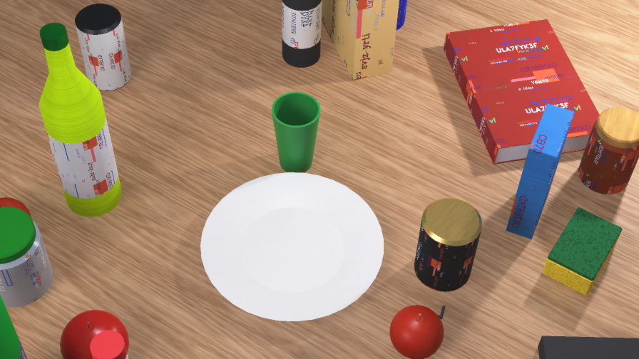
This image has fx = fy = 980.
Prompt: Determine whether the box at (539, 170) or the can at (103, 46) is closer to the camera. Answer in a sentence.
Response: It looks like the box is nearer.

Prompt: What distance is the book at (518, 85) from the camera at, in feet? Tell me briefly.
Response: 4.8 feet, roughly.

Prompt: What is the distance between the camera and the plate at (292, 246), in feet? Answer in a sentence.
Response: That's 4.3 feet.

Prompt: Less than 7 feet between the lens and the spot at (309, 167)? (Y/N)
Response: Y.

